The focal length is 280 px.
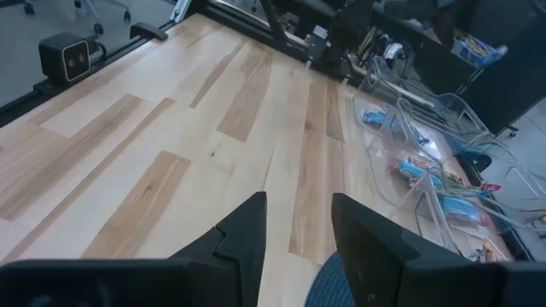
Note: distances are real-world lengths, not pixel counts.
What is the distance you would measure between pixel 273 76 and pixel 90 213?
453 millimetres

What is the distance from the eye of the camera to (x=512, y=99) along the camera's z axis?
3702mm

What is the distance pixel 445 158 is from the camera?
0.649 metres

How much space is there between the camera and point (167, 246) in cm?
25.8

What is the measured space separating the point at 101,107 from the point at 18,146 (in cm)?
10.0

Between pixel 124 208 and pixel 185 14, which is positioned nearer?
pixel 124 208

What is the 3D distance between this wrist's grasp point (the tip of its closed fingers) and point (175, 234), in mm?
201

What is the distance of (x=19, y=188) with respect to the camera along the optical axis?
24.3cm

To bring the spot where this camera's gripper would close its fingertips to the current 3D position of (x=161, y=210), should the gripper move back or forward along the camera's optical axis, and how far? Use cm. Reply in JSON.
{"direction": "forward", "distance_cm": 17.2}

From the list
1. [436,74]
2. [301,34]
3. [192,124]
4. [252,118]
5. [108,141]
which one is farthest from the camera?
[436,74]

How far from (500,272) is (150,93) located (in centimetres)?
43.8

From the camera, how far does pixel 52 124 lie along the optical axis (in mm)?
302

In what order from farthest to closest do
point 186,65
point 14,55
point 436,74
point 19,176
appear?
point 436,74 > point 14,55 > point 186,65 > point 19,176

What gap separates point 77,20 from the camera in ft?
6.699

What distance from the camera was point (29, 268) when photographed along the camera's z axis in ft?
0.115

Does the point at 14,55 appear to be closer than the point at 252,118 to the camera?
No

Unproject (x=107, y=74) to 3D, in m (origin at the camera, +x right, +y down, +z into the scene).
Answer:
(-0.240, -0.118, 0.397)

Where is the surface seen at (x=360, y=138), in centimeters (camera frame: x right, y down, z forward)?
(17.4, -3.5, 55.6)

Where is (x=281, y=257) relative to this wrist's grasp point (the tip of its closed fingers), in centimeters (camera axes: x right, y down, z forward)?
(-0.3, 9.0, 18.8)

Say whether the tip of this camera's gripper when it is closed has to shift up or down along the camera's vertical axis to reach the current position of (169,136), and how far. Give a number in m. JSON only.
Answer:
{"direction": "up", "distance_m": 0.043}

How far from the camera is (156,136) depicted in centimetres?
35.0

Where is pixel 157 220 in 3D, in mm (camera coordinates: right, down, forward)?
(-115, 63, 272)

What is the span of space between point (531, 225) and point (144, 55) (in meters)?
0.713

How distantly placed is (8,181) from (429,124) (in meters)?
0.841

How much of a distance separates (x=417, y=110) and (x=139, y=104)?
2.349ft

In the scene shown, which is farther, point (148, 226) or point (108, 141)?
point (108, 141)

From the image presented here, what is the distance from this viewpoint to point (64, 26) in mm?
1938
